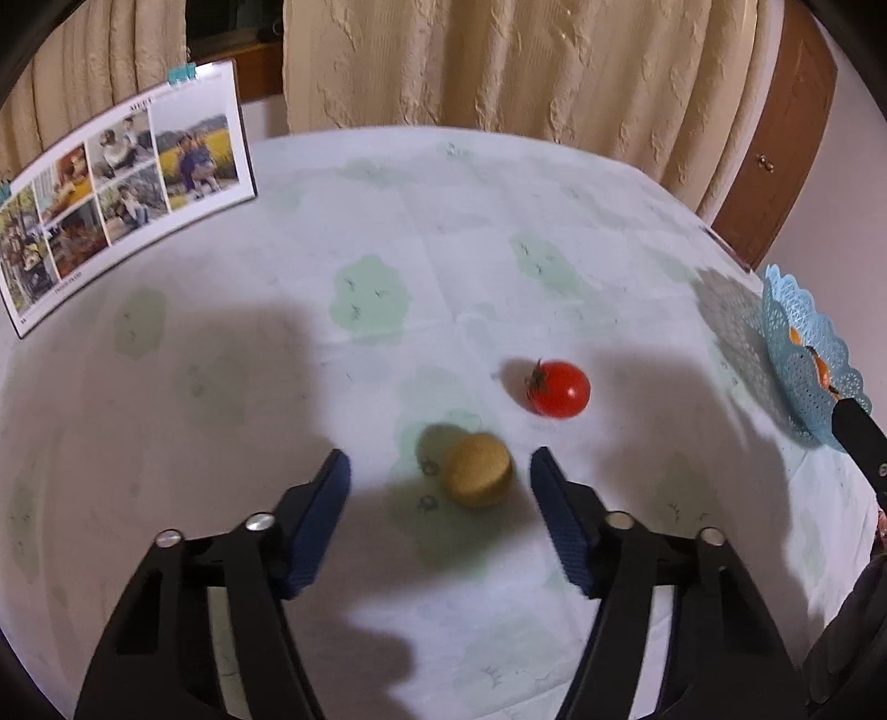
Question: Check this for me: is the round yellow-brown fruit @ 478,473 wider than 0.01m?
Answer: Yes

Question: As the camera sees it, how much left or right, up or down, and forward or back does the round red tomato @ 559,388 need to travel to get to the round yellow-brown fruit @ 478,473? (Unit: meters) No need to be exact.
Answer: 0.04 to the left, 0.03 down and 0.03 back

